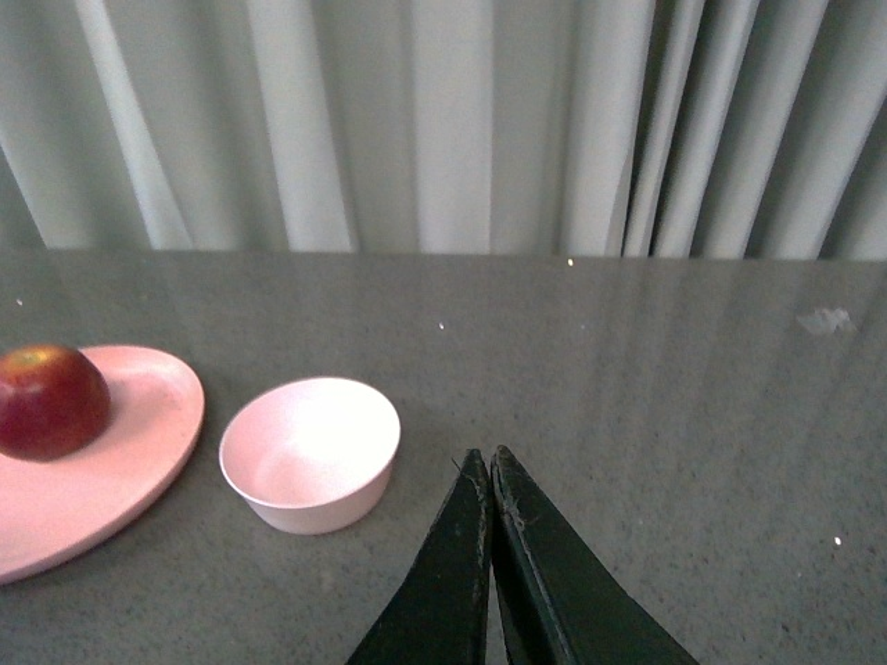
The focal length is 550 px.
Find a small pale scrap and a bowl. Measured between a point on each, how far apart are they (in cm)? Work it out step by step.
Small pale scrap: at (823, 322), depth ≈ 58.2 cm
Bowl: at (309, 449), depth ≈ 42.4 cm
Offset across the image ≈ 51.8 cm
Depth offset = 58.2 - 42.4 = 15.8 cm
Distance = √(offset across the image² + depth offset²) = √(51.8² + 15.8²) = 54.2 cm
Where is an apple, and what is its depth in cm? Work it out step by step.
Position in the image: (53, 391)
Edges: (55, 345), (55, 457)
Span in the image = 457 - 345 = 112 px
True span ≈ 8.4 cm
Distance from the camera = focal length × true span / span in the image = 550 × 8.4 / 112 = 41.2 cm
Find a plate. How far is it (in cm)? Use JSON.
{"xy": [65, 504], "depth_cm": 38.2}
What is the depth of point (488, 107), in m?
0.605
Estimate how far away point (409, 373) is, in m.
0.511
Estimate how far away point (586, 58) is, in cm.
57.6
